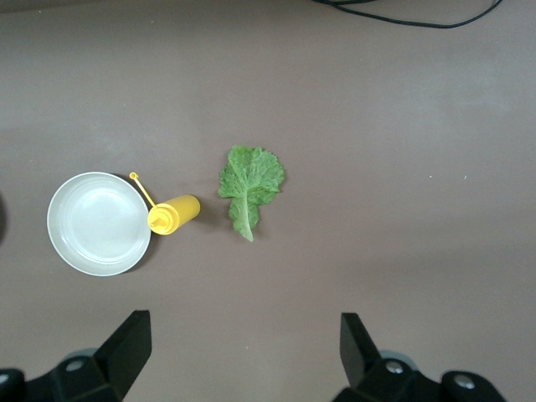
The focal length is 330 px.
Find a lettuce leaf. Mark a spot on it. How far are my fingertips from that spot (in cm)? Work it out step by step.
Where the fingertips would meet: pixel (248, 320), depth ≈ 16.4 cm
Lettuce leaf: pixel (252, 177), depth ≈ 59.0 cm
Ahead = object depth - fingertip depth = 59.0 - 16.4 = 42.6 cm
Right of the fingertips ≈ -2.1 cm
Down from the fingertips ≈ -10.4 cm
Straight-line distance = √(ahead² + right² + down²) = √(42.6² + (-2.1)² + (-10.4)²) = 43.9 cm
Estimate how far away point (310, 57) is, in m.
0.582
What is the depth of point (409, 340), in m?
0.636
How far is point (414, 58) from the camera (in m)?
0.577
